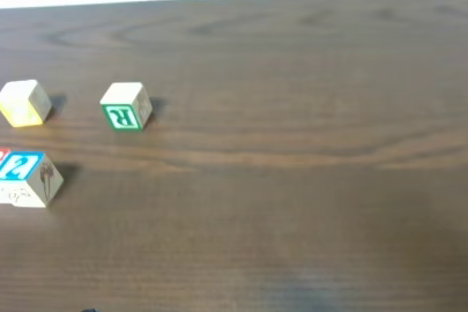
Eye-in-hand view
> Should the operator aim the camera further left or right to push the block at (x=23, y=99) out of the frame sooner?
Right
> Is a small rightward camera yaw a good way to centre the block at (x=23, y=99)?
No
